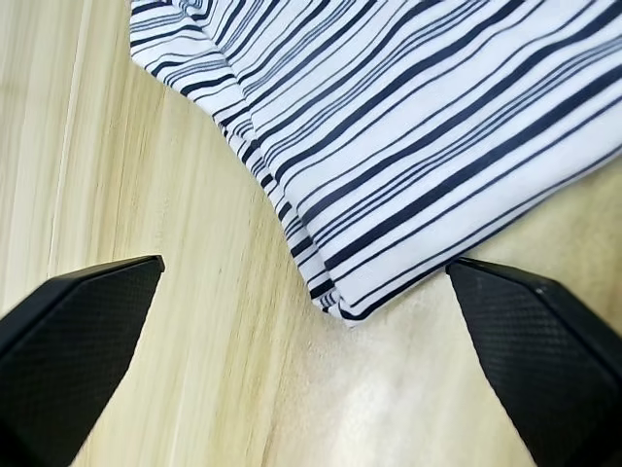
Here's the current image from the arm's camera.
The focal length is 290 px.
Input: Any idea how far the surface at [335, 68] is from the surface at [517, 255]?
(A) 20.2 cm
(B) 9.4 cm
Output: B
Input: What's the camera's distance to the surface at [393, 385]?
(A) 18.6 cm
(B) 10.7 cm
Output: B
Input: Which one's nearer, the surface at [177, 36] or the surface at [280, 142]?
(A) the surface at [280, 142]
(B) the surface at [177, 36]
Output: A
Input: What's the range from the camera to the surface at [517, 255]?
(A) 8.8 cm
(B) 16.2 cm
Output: A
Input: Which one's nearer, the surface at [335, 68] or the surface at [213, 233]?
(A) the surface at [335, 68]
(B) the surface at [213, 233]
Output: A
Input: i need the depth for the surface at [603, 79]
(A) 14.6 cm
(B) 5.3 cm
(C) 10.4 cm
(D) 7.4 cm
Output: D
